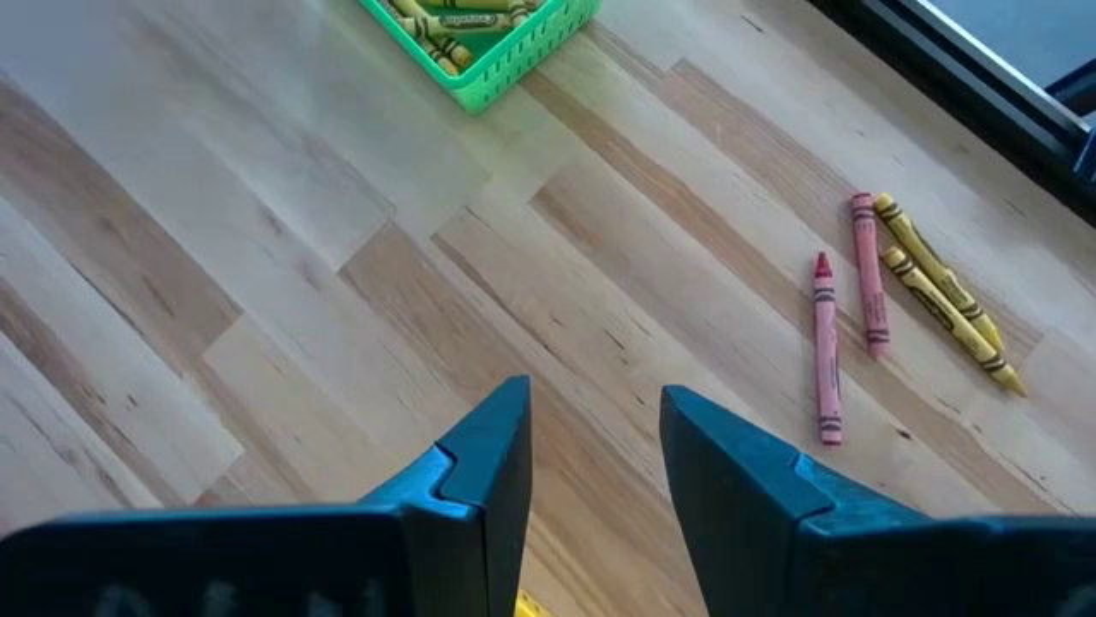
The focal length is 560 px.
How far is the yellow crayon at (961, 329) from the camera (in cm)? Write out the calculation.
Real size ≈ 9.4 cm
Opposite edges: (886, 250), (1024, 395)
Apparent size = √((1024 − 886)² + (395 − 250)²) = 200 px
Distance = focal length × real size / apparent size = 560 × 9.4 / 200 = 26.3 cm
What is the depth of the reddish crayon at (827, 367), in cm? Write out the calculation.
Real size ≈ 9.1 cm
Opposite edges: (822, 252), (831, 444)
Apparent size = √((831 − 822)² + (444 − 252)²) = 192 px
Distance = focal length × real size / apparent size = 560 × 9.1 / 192 = 26.5 cm
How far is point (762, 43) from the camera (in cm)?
29.2
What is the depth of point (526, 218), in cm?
27.8
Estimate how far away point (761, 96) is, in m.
0.29
